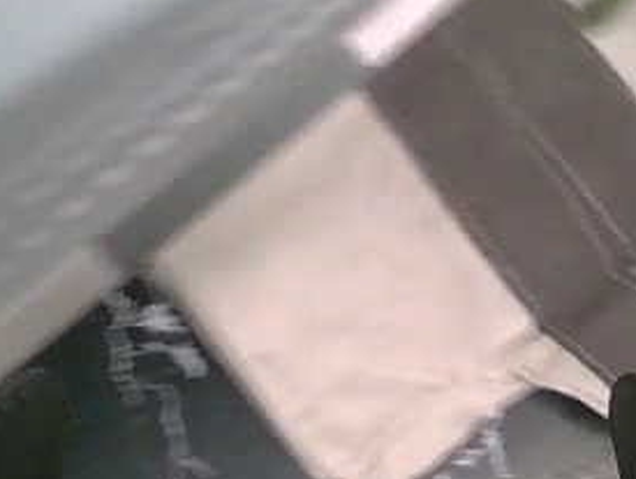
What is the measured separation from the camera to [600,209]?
31.4cm

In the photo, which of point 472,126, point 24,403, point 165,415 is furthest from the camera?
point 472,126

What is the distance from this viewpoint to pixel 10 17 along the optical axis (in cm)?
28.7

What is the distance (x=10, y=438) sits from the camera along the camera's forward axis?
0.125m

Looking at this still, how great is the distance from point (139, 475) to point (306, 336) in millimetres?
68

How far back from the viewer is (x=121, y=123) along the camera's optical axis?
0.289m

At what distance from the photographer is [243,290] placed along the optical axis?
0.293 metres

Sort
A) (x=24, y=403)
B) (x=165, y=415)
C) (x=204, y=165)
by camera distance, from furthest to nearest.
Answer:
(x=165, y=415), (x=204, y=165), (x=24, y=403)

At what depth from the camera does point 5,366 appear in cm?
19.6

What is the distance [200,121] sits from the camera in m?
0.293

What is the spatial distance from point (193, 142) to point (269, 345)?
0.070 metres

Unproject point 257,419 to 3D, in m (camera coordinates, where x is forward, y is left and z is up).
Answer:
(0.292, 0.019, -0.058)

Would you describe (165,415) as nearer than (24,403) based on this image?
No

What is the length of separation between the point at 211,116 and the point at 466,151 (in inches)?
3.37

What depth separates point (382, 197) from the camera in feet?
0.989

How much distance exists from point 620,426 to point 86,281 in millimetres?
119

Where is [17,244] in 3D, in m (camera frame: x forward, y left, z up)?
(0.277, 0.091, -0.002)

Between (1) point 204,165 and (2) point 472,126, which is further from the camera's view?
(2) point 472,126

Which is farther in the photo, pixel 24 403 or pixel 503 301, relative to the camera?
pixel 503 301

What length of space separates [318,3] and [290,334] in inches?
4.35

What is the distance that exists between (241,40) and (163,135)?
4.1cm

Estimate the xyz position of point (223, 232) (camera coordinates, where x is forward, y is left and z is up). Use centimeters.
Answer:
(29.2, 3.0, 0.2)

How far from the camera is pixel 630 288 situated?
31.6 cm
